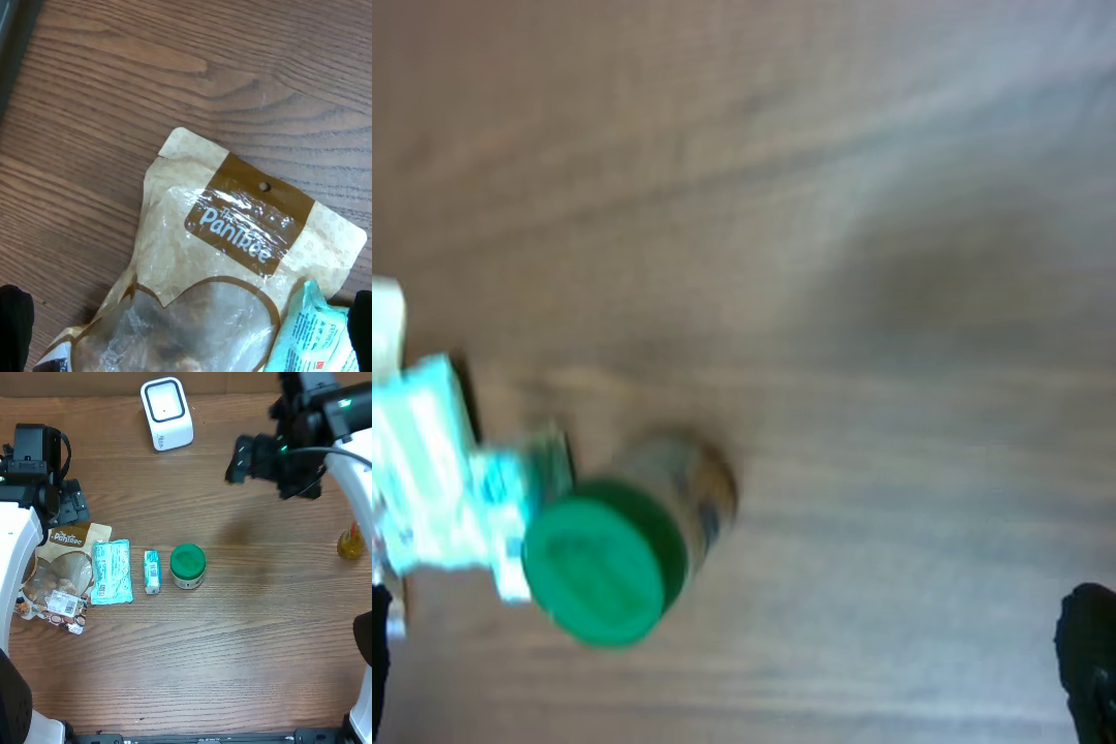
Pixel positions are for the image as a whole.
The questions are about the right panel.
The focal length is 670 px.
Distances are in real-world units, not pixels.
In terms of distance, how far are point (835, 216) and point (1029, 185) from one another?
0.249ft

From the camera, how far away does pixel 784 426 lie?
315 millimetres

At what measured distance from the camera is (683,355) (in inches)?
12.69

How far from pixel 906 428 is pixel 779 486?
0.068 meters

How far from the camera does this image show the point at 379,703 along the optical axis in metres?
0.089

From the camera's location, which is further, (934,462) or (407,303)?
(407,303)

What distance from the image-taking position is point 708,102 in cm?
28.8

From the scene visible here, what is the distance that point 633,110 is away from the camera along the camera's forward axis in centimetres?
30.0

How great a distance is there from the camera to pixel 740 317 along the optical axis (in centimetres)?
30.8

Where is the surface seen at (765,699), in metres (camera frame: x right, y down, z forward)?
(0.012, 0.175, 0.358)

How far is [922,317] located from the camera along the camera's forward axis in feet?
0.924

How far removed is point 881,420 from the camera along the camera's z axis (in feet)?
0.981

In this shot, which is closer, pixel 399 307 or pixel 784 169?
pixel 784 169

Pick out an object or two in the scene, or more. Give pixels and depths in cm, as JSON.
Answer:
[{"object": "jar", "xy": [608, 557], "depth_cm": 26.4}]

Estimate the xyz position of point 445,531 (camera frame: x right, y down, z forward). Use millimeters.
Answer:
(-168, 90, 375)

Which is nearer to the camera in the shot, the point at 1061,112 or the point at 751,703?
the point at 1061,112

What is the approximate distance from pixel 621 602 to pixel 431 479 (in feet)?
0.525

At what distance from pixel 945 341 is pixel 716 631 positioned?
0.644ft
